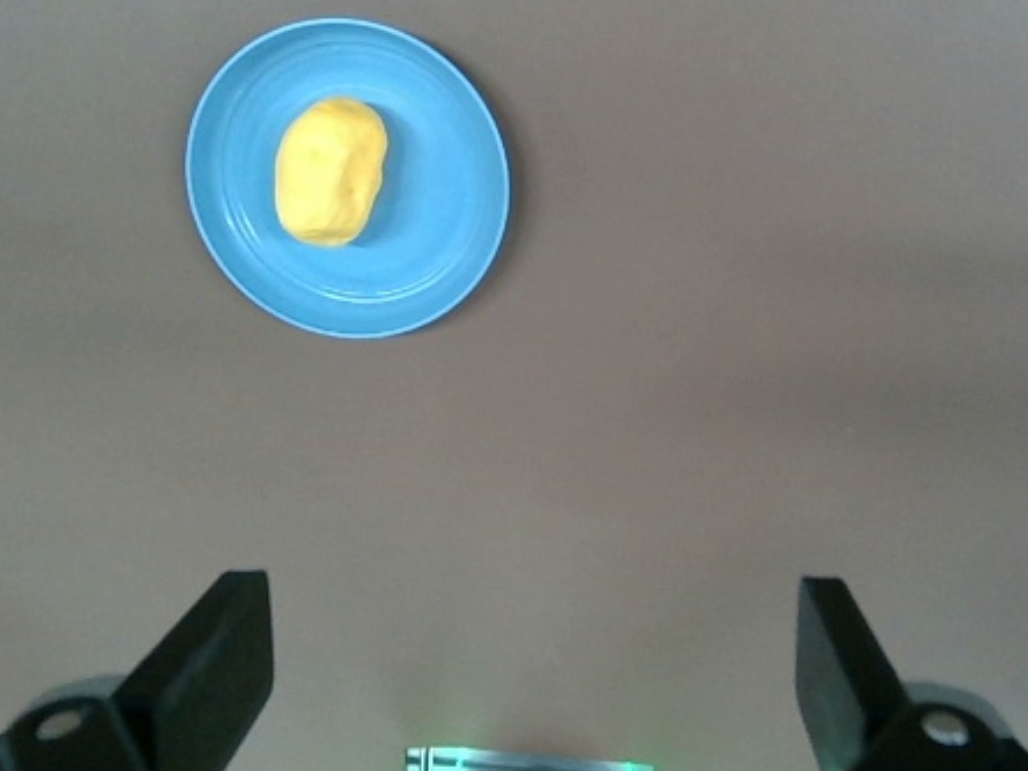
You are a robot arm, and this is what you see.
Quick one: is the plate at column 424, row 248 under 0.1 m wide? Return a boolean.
False
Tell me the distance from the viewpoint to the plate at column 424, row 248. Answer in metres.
0.578 m
